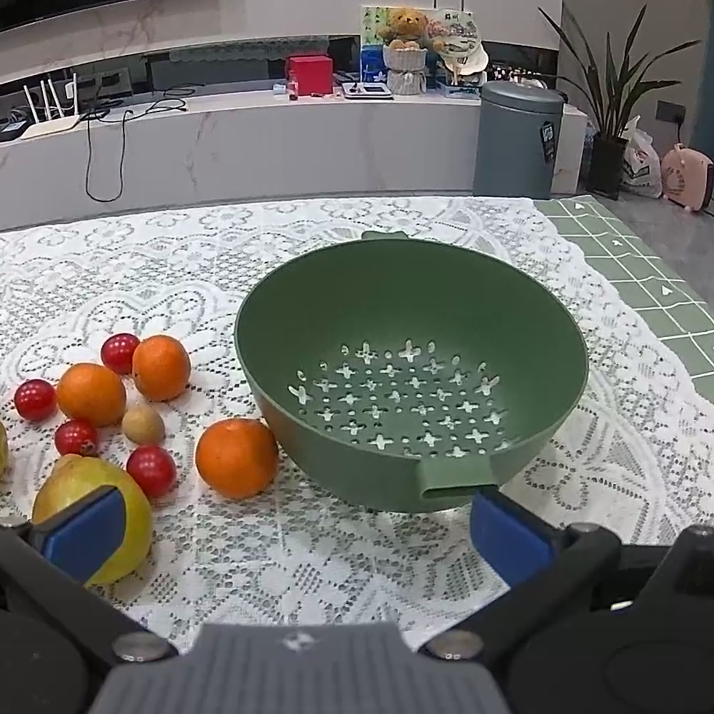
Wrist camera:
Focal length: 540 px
### In this photo, which way should my eyes move to go from the tomato at column 151, row 465 to the green colander, left or right?
right

### Would it be wrong to deny that the tomato at column 151, row 465 is to the right of the green colander, from the camera's perspective?
no

